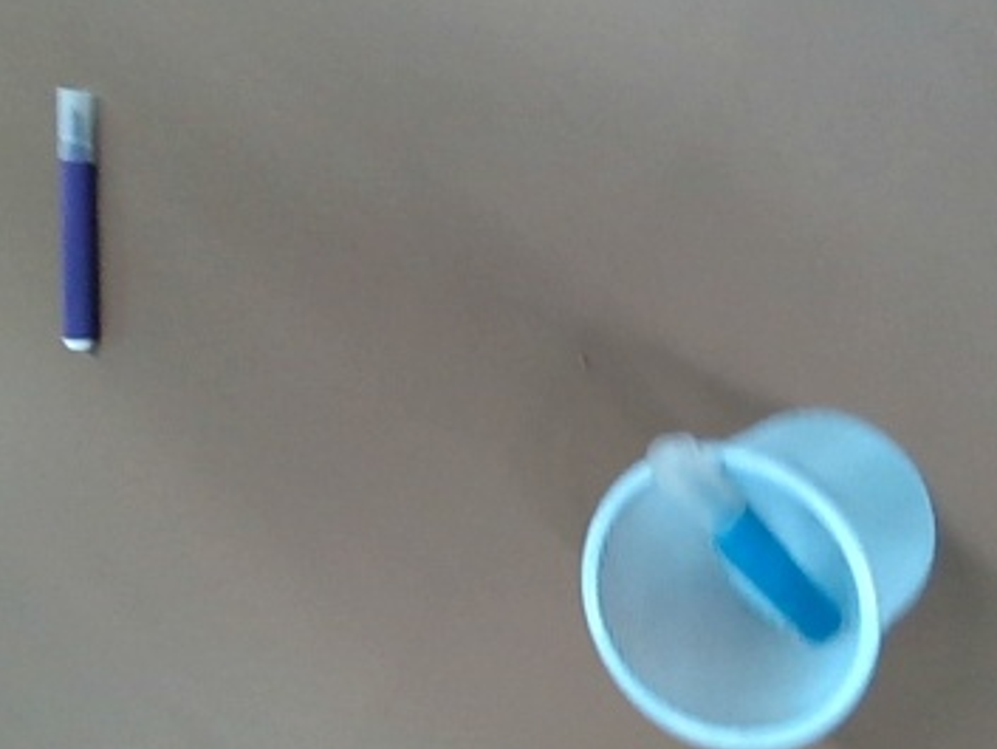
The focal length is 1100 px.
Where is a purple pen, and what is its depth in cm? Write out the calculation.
Position in the image: (74, 103)
Opposite edges: (75, 91), (80, 351)
Span in pixels = √((80 − 75)² + (351 − 91)²) = 260 px
True span ≈ 13.2 cm
Distance from the camera = focal length × true span / span in pixels = 1100 × 13.2 / 260 = 55.8 cm
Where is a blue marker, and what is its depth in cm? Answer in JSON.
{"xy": [687, 470], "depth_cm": 30.4}
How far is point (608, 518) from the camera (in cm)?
32.7
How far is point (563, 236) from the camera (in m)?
0.426
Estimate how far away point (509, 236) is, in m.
0.439
